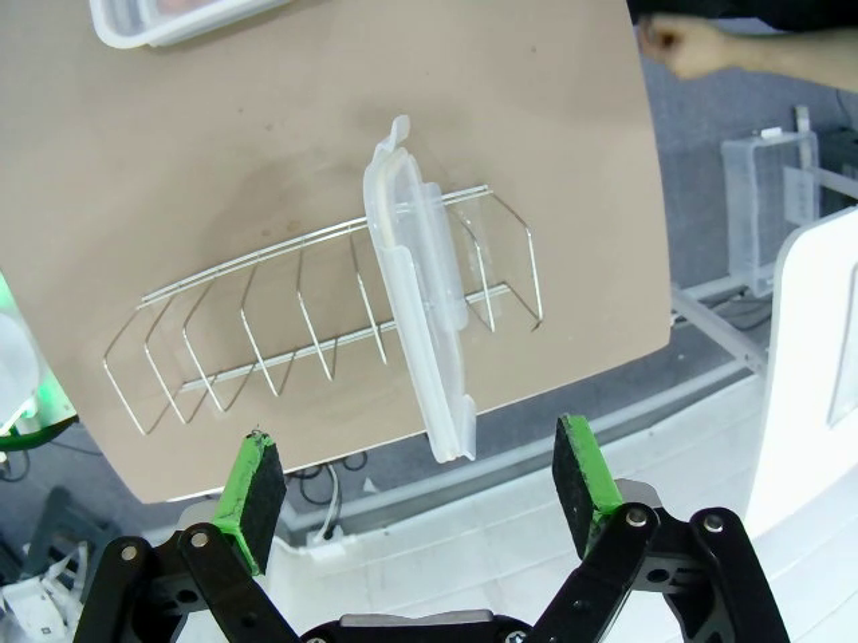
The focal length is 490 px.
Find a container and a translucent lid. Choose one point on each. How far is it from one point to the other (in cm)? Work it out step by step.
Container: pixel (772, 193), depth ≈ 136.2 cm
Translucent lid: pixel (439, 381), depth ≈ 24.8 cm
Offset in the image plane ≈ 130.0 cm
Depth offset = 136.2 - 24.8 = 111.4 cm
Distance = √(offset in the image plane² + depth offset²) = √(130.0² + 111.4²) = 171.2 cm
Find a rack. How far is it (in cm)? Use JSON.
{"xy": [319, 347], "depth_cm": 39.4}
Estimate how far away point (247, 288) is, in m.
0.373
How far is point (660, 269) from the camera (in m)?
0.429
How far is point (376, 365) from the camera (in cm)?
42.1
